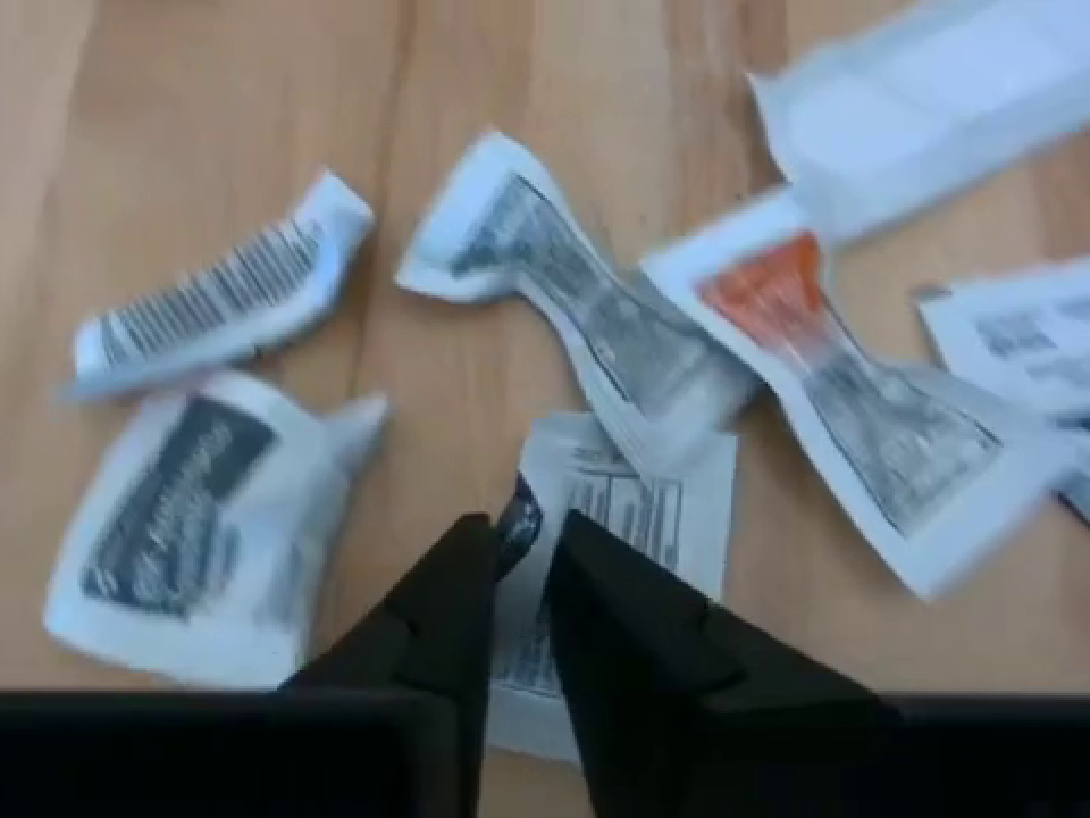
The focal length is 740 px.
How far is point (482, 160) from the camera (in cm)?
11.4
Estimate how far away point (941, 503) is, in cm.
10.2
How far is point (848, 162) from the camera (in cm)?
11.7
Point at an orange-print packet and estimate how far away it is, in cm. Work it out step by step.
Pixel: (936, 462)
Edges: (738, 222), (1004, 536)
Size in the image = √((1004 - 738)² + (536 - 222)²) = 412 px
Actual size ≈ 5.8 cm
Distance from the camera = focal length · actual size / size in the image = 740 · 5.8 / 412 = 10.4 cm
